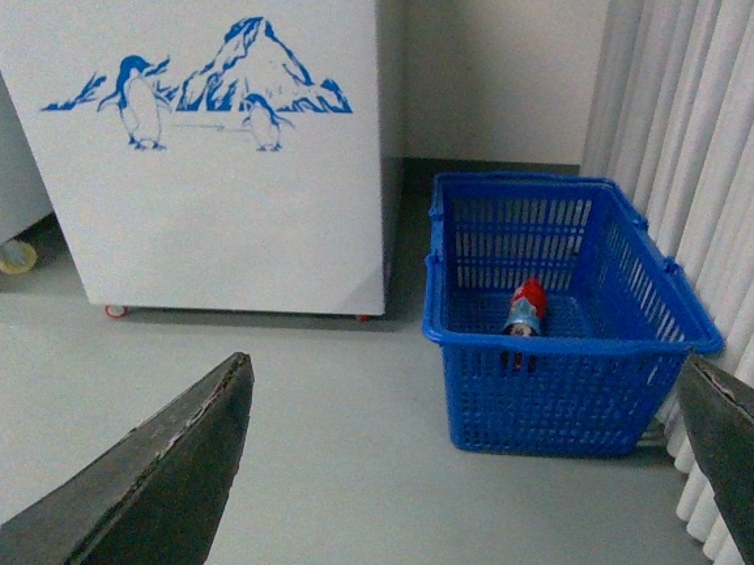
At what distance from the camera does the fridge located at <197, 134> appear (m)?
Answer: I'd say 0.739 metres.
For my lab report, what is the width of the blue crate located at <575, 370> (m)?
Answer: 0.337 metres or so.
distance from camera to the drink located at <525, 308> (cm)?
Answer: 91.7 centimetres.
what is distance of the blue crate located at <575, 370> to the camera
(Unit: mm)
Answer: Roughly 637 millimetres.
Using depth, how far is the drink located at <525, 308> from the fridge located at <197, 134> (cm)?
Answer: approx 59.6 centimetres
